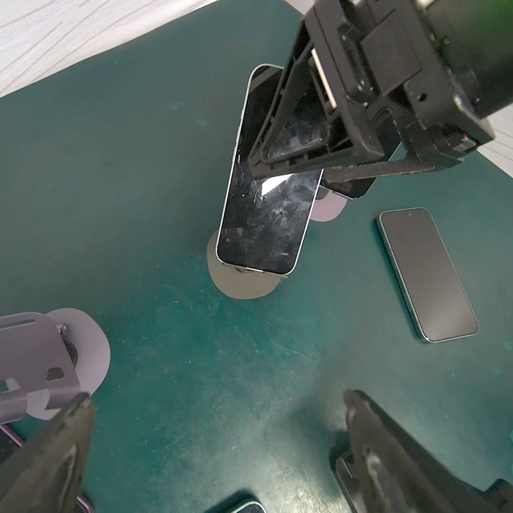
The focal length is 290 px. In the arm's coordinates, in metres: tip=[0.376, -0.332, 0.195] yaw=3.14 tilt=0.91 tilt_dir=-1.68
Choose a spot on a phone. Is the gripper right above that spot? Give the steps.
Phone: at (442, 312)
Going straight down, the gripper lands at: (193, 396)
Gap right in the picture ≈ 0.271 m
Gap up in the picture ≈ 0.075 m
Picture right, in the arm's axes = (cos(yaw), sin(yaw)) = (cos(3.14), sin(3.14)) = (-1.000, 0.002)
Picture up, in the arm's axes = (-sin(yaw), cos(yaw)) = (-0.002, -1.000)
Move = gap right · picture right + gap up · picture up = 0.271 · (-1.000, 0.002) + 0.075 · (-0.002, -1.000) = (-0.271, -0.074) m
New position = tip + move = (0.376, -0.332) + (-0.271, -0.074) = (0.105, -0.406) m
Distance to move = √((-0.271)² + (-0.074)²) = 0.281 m
Lined up (within 0.02 m)? 0.281 ≥ 0.02, so no
